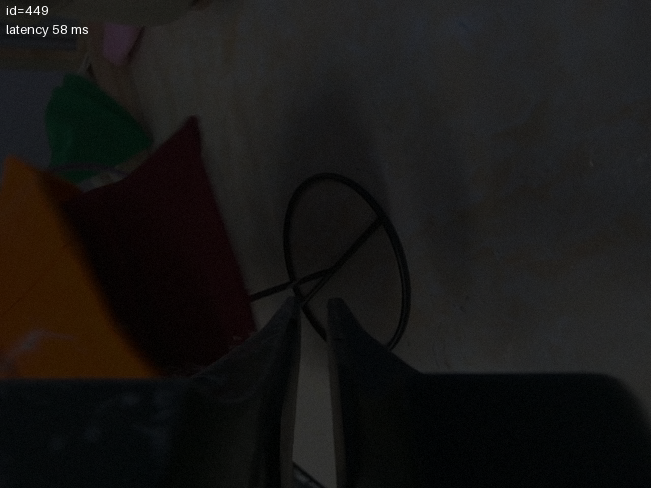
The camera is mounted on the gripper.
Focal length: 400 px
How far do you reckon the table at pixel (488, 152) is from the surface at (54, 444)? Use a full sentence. The surface at (54, 444) lies at a distance from the table at pixel (488, 152) of about 19.3 centimeters.
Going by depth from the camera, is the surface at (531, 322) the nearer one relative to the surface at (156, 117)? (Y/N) Y
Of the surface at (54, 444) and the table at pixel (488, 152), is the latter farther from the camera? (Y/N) Y
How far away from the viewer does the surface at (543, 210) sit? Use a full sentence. Looking through the camera, the surface at (543, 210) is about 17.2 centimeters away.
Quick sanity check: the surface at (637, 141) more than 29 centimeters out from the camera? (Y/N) N
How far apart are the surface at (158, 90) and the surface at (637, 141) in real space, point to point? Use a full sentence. The estimated distance from the surface at (637, 141) to the surface at (158, 90) is 55.5 centimeters.
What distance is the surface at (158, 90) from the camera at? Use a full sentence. The surface at (158, 90) is at a depth of 54.2 centimeters.
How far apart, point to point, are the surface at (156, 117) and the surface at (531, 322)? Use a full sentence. Measured in 3D, the distance from the surface at (156, 117) to the surface at (531, 322) is 56.8 centimeters.
